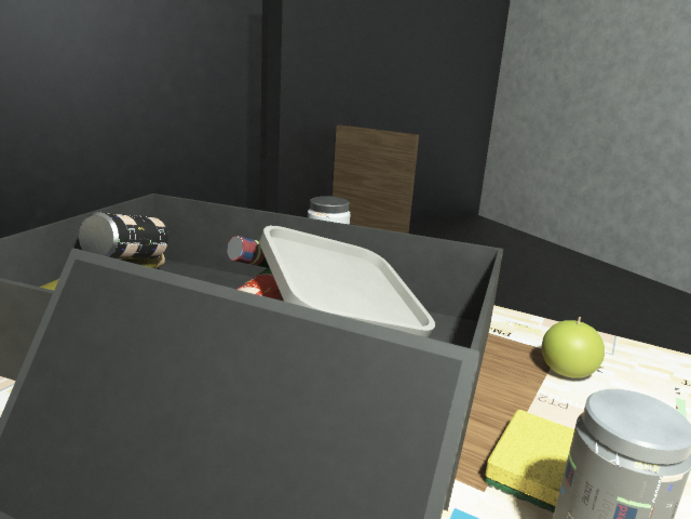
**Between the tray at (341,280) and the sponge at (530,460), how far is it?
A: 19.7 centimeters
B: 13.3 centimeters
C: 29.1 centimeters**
C

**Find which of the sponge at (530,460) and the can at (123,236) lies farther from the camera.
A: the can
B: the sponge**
A

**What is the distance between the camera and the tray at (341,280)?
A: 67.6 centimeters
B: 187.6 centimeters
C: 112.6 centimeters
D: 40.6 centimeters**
A

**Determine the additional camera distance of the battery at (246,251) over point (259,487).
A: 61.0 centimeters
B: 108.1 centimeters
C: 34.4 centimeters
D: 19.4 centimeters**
C

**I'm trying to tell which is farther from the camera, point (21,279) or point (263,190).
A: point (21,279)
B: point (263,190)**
B

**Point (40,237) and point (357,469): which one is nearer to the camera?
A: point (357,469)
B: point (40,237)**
A

